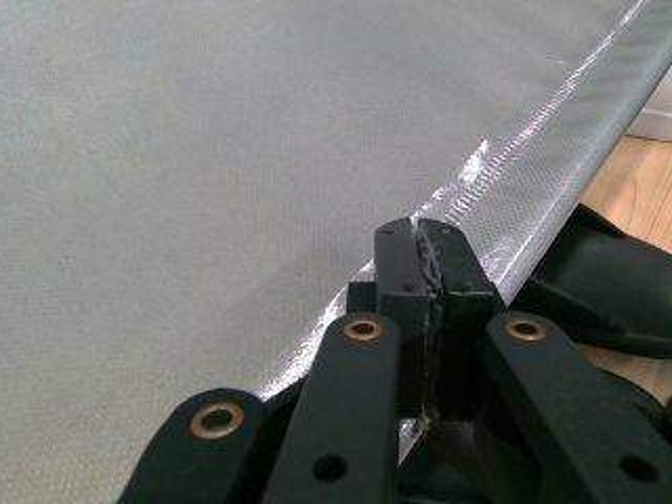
how far pixel (355, 339) from pixel (353, 162)
A) 107 mm
B) 233 mm
C) 49 mm
D) 508 mm
A) 107 mm
how far pixel (76, 311) from pixel (47, 397)
25 mm
how far pixel (448, 257) from pixel (645, 248)
A) 631 mm
B) 1381 mm
C) 289 mm
D) 132 mm
C) 289 mm
Range to pixel (76, 311)?
A) 40 mm
B) 71 mm
C) 129 mm
C) 129 mm
